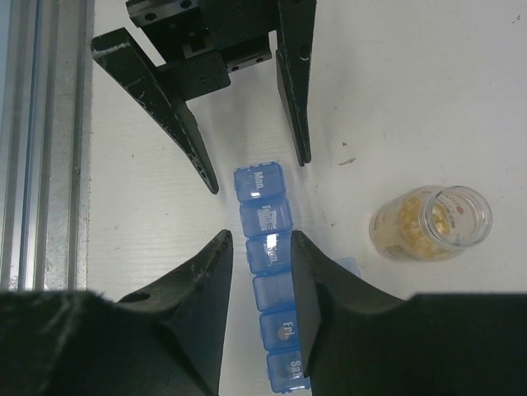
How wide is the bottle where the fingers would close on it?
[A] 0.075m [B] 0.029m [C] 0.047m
C
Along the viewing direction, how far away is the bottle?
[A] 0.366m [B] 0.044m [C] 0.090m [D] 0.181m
D
